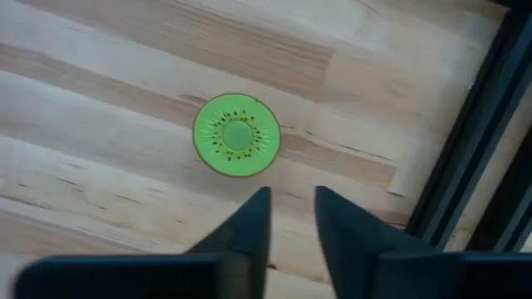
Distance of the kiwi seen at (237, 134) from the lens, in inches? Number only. 6.1
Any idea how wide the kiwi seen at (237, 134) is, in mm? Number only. 49
